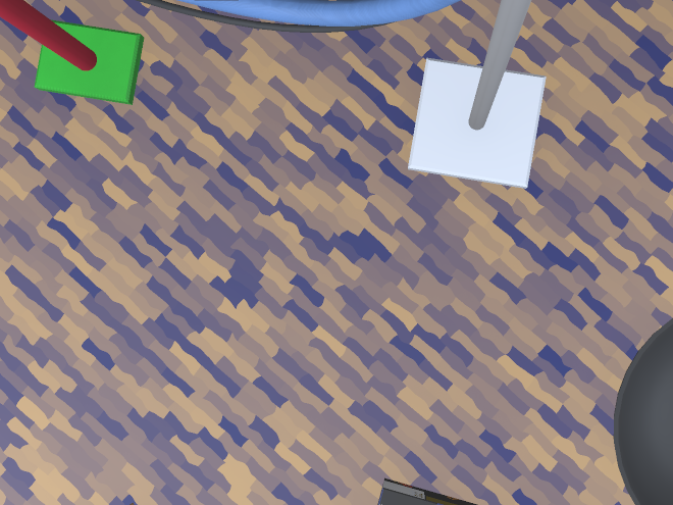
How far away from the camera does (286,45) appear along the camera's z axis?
771 mm

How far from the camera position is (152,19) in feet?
2.559

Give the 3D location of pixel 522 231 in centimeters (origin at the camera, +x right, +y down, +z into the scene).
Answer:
(13.5, -1.6, 75.1)

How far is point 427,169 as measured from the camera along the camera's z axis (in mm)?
745

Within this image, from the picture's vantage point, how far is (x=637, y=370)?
705 mm

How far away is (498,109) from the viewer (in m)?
0.741

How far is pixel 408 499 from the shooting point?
28.08 inches

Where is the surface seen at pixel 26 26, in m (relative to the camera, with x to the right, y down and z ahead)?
(-0.192, -0.140, 0.642)

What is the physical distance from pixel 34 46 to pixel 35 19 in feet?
0.484

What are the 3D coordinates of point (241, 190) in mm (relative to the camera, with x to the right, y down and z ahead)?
(-71, -46, 769)

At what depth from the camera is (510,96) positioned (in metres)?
0.741

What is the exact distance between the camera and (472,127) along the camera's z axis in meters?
0.735

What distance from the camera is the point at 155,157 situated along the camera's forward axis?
776mm
